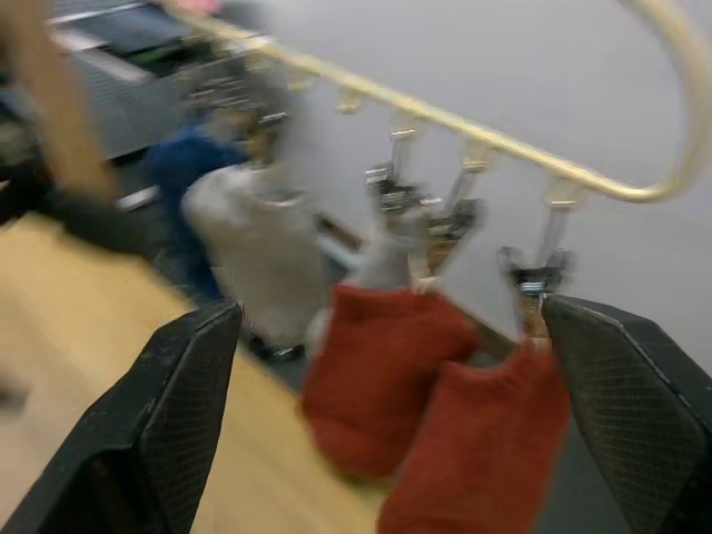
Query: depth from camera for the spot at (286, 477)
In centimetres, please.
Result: 30.2 centimetres
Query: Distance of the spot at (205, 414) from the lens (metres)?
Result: 0.077 metres
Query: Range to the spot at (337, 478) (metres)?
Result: 0.303 metres
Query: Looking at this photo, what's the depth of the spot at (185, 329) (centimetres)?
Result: 7.9 centimetres
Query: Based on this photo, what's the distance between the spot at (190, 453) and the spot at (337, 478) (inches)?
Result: 10.2 inches
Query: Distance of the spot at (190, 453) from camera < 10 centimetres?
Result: Yes
